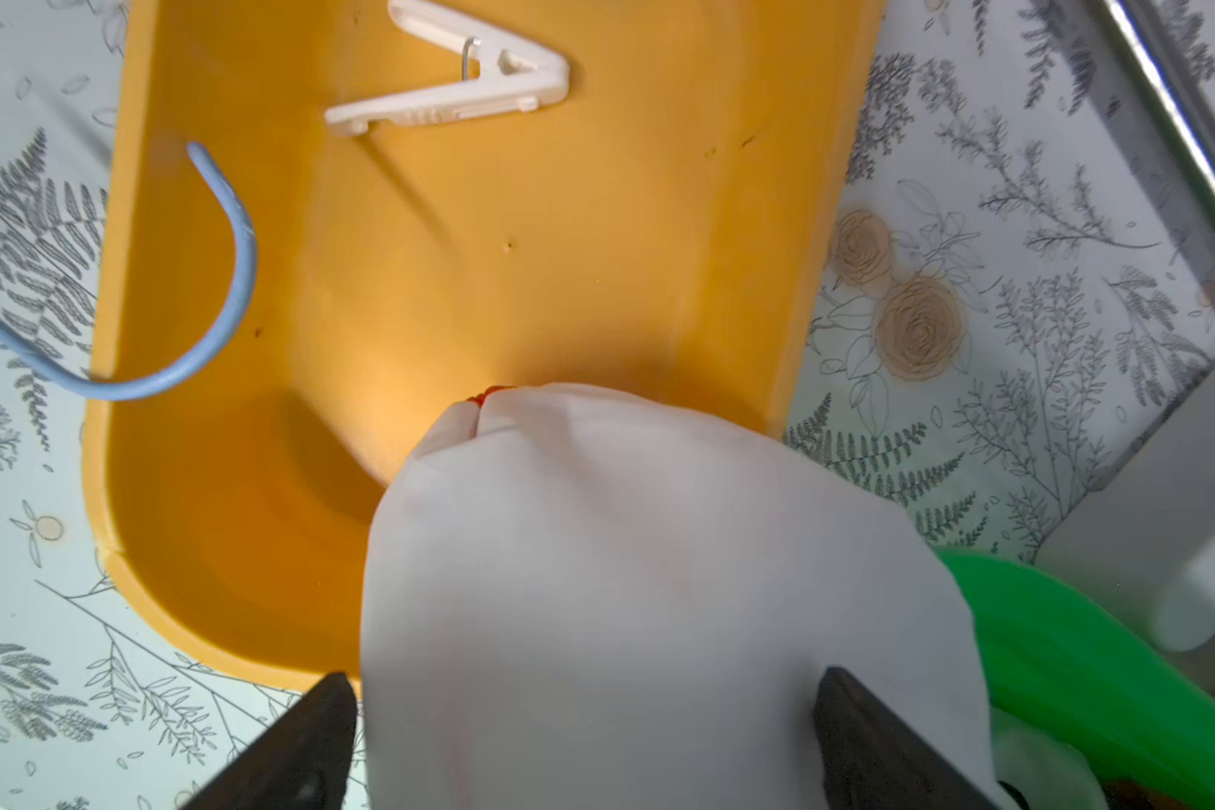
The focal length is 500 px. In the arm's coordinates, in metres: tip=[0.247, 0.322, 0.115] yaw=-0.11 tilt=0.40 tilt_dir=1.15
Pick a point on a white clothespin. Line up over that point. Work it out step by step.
White clothespin: pixel (495, 97)
Where the gripper would land: (547, 525)
Gap right in the image ~ -0.019 m
Gap up in the image ~ 0.143 m
Image right, in the arm's axes = (cos(yaw), sin(yaw)) = (cos(-0.11), sin(-0.11)) = (0.994, -0.110)
Image up, in the arm's axes = (-sin(yaw), cos(yaw)) = (0.110, 0.994)
Move = gap right * image right + gap up * image up = -0.019 * (0.994, -0.110) + 0.143 * (0.110, 0.994) = (-0.003, 0.144) m
New position = tip + move = (0.247, 0.322) + (-0.003, 0.144) = (0.244, 0.466) m
Length of the move = sqrt((-0.003)**2 + 0.144**2) = 0.144 m
Lined up before the move (within 0.02 m)? 0.144 >= 0.02, so no
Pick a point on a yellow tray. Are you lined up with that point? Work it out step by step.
Yellow tray: pixel (553, 272)
Where the gripper would land: (547, 525)
Gap right in the image ~ 0.002 m
Gap up in the image ~ 0.091 m
Image right, in the arm's axes = (cos(yaw), sin(yaw)) = (cos(-0.11), sin(-0.11)) = (0.994, -0.110)
Image up, in the arm's axes = (-sin(yaw), cos(yaw)) = (0.110, 0.994)
Move = gap right * image right + gap up * image up = 0.002 * (0.994, -0.110) + 0.091 * (0.110, 0.994) = (0.012, 0.090) m
New position = tip + move = (0.247, 0.322) + (0.012, 0.090) = (0.259, 0.412) m
Length of the move = sqrt(0.012**2 + 0.090**2) = 0.091 m
Lined up (within 0.02 m)? 0.091 >= 0.02, so no
